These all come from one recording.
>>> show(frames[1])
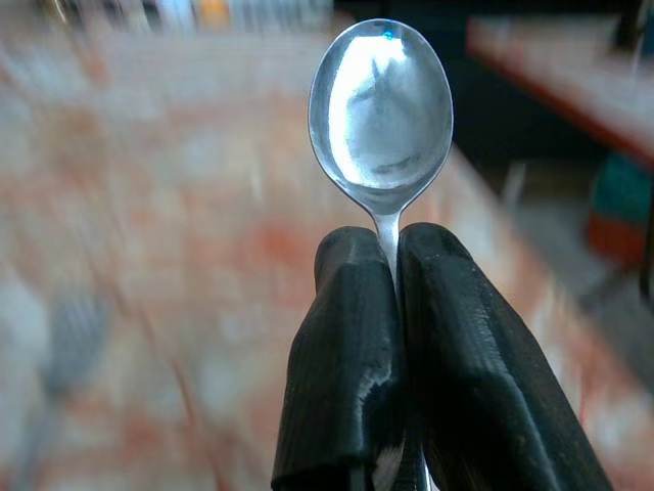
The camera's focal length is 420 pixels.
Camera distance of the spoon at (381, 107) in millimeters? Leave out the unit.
117

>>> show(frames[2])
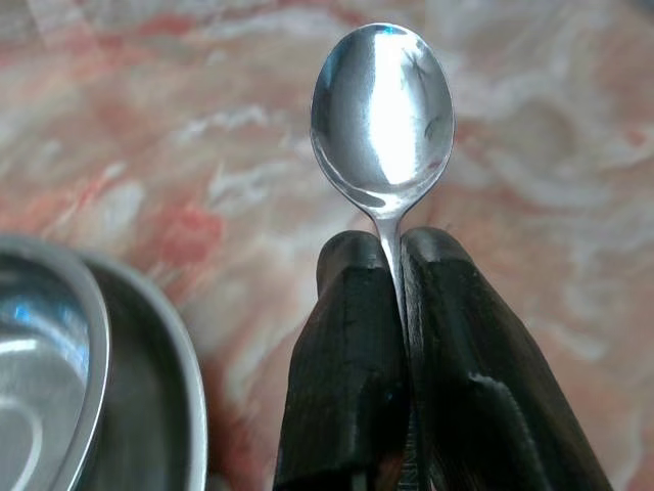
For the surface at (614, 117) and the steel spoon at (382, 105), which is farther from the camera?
surface at (614, 117)

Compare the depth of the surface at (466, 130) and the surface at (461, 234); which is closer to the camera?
surface at (461, 234)

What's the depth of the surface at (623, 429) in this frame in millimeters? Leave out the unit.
147

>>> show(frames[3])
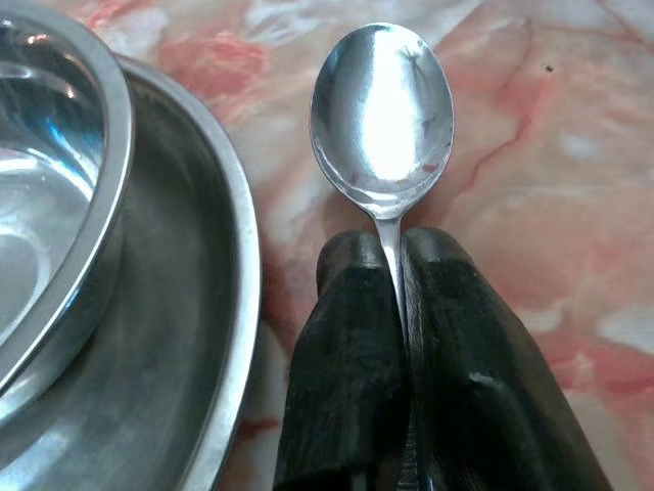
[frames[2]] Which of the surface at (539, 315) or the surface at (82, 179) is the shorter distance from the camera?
surface at (539, 315)

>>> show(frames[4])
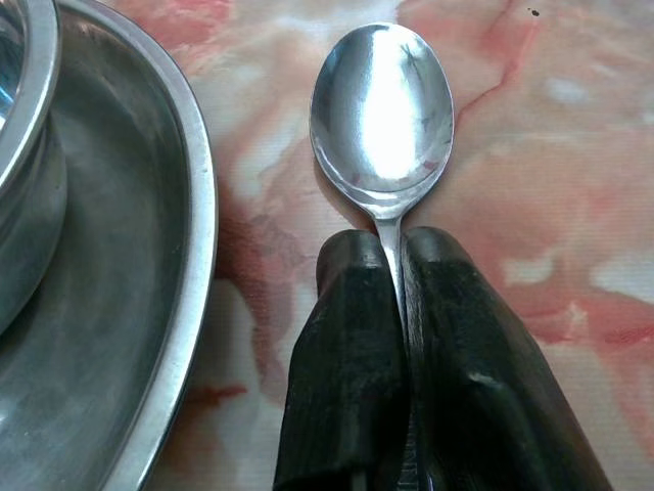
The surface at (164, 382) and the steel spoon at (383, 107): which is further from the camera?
steel spoon at (383, 107)

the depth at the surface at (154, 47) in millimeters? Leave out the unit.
98

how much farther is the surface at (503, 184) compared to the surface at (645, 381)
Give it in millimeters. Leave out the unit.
26

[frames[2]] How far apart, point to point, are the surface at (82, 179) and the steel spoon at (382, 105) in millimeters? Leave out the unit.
227

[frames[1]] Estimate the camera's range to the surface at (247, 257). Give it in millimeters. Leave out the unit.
245

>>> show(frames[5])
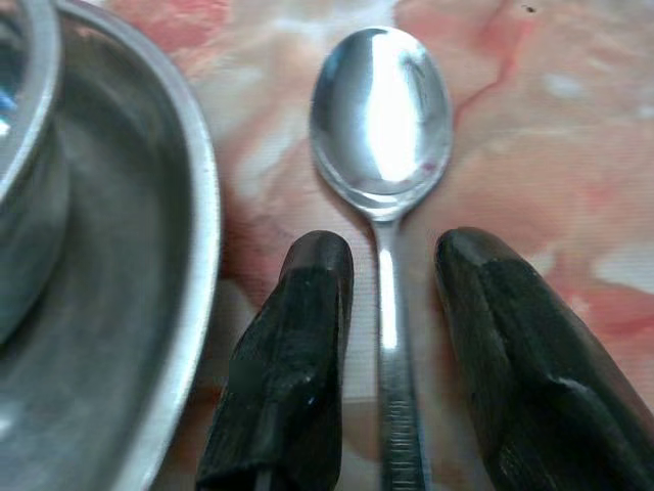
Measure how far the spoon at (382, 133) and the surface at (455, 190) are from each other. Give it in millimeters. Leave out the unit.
27

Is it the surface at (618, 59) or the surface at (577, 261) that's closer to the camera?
surface at (577, 261)

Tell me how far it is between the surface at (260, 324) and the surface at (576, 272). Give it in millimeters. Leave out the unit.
85

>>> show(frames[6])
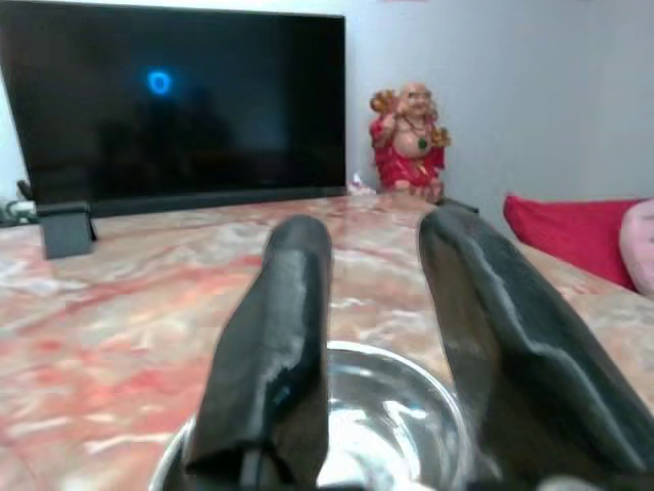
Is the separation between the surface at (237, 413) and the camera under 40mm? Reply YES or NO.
NO.

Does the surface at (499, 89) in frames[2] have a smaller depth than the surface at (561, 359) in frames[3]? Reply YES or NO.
NO.

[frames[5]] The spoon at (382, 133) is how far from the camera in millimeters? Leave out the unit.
120

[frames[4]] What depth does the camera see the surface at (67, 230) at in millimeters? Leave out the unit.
107

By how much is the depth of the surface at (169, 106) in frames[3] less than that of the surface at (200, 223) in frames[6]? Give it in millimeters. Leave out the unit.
683

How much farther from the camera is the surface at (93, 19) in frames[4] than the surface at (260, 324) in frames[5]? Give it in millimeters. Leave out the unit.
40

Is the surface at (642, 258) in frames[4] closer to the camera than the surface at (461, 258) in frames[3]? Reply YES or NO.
NO.

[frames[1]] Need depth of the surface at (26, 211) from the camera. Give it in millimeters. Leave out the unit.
276

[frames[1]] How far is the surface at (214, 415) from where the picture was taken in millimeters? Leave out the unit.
171

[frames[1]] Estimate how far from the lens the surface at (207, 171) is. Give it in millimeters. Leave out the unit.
319

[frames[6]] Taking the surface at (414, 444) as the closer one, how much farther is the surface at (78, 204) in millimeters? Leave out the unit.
426

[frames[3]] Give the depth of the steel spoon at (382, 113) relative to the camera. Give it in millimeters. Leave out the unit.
123

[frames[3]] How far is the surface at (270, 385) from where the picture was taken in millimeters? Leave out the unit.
108

